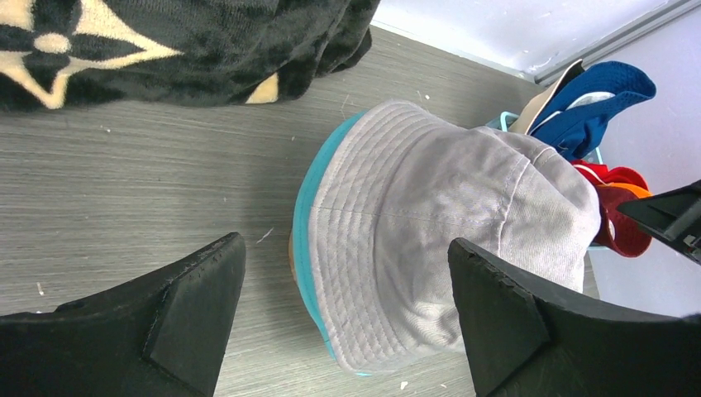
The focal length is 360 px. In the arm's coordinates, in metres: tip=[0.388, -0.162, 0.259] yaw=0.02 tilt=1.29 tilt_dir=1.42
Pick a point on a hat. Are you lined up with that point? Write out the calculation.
Hat: pixel (417, 182)
Where the gripper would land if lowered vertically: (218, 297)
Offset right in the image: about 0.073 m
Offset up in the image: about 0.058 m
Image right, in the arm's axes = (cos(yaw), sin(yaw)) = (cos(0.02), sin(0.02)) = (1.000, 0.020)
Image up, in the arm's axes = (-sin(yaw), cos(yaw)) = (-0.020, 1.000)
Move = offset right * image right + offset up * image up = 0.073 * (1.000, 0.020) + 0.058 * (-0.020, 1.000) = (0.072, 0.059) m
Goal = tip + move = (0.388, -0.162) + (0.072, 0.059) = (0.460, -0.103) m
Distance to move = sqrt(0.072^2 + 0.059^2) = 0.093 m
Lined up (within 0.02 m)? 0.093 >= 0.02, so no
